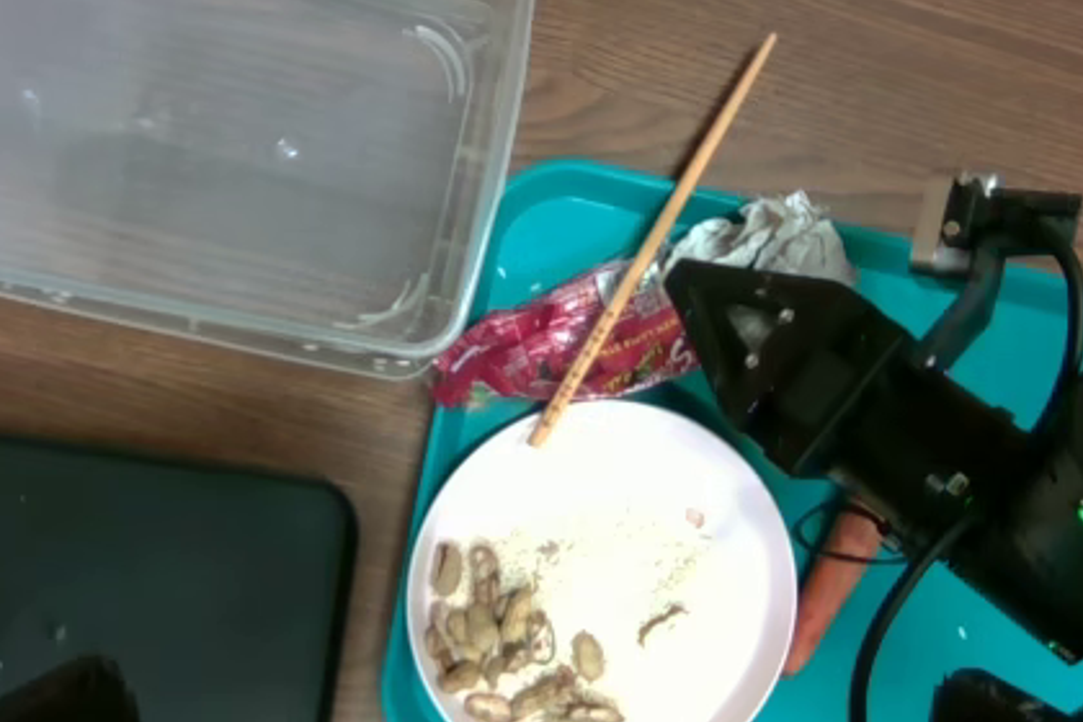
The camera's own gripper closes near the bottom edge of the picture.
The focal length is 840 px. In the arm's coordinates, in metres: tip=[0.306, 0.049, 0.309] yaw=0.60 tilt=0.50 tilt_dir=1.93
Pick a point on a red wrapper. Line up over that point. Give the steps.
Red wrapper: pixel (511, 354)
Going straight down, the gripper lands at: (447, 498)
Error right in the image ≈ 0.029 m
Error up in the image ≈ 0.067 m
Image right, in the arm's axes = (cos(yaw), sin(yaw)) = (cos(0.60), sin(0.60)) = (0.825, 0.565)
Image up, in the arm's axes = (-sin(yaw), cos(yaw)) = (-0.565, 0.825)
Move = error right · image right + error up · image up = 0.029 · (0.825, 0.565) + 0.067 · (-0.565, 0.825) = (-0.014, 0.072) m
Target = tip + move = (0.306, 0.049) + (-0.014, 0.072) = (0.292, 0.121) m
Distance to move = √((-0.014)² + 0.072²) = 0.073 m
Already lined up (within 0.02 m)? 0.073 ≥ 0.02, so no
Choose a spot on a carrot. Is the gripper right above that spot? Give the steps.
Carrot: pixel (831, 581)
Going straight down, the gripper lands at: (447, 498)
Error right in the image ≈ 0.187 m
Error up in the image ≈ -0.042 m
Image right, in the arm's axes = (cos(yaw), sin(yaw)) = (cos(0.60), sin(0.60)) = (0.825, 0.565)
Image up, in the arm's axes = (-sin(yaw), cos(yaw)) = (-0.565, 0.825)
Move = error right · image right + error up · image up = 0.187 · (0.825, 0.565) + (-0.042) · (-0.565, 0.825) = (0.178, 0.071) m
Target = tip + move = (0.306, 0.049) + (0.178, 0.071) = (0.484, 0.120) m
Distance to move = √(0.178² + 0.071²) = 0.192 m
Lined up (within 0.02 m)? 0.192 ≥ 0.02, so no
